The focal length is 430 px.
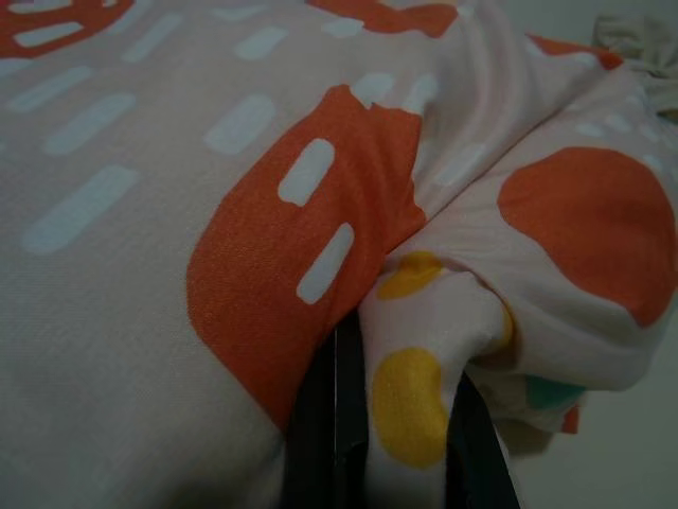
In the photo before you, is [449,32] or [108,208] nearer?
[108,208]

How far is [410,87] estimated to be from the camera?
0.347ft

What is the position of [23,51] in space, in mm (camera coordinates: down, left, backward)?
(-50, 80, -109)

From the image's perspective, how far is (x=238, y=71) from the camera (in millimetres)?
95

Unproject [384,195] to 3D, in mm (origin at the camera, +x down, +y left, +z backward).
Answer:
(-11, -9, -91)

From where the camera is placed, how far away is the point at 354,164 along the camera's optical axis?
86 mm

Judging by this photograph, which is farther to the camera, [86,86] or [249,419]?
[86,86]

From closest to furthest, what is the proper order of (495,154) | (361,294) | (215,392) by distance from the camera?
(215,392)
(361,294)
(495,154)

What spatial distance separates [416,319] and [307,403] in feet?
0.072

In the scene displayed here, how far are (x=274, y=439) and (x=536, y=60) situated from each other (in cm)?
12.5

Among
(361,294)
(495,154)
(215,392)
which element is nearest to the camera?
(215,392)

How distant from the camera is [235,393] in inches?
2.51

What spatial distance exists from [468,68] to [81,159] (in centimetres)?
9.7

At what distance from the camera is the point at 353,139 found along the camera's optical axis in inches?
3.48

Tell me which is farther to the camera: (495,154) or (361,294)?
(495,154)

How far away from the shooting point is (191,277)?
6.7 cm

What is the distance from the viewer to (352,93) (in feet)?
0.319

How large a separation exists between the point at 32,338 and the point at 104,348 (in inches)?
0.43

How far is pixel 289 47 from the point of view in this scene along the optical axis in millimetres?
103

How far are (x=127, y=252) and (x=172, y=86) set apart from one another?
4.1 cm

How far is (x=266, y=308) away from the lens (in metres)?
0.068

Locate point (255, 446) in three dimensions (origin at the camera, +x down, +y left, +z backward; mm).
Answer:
(30, 13, -65)
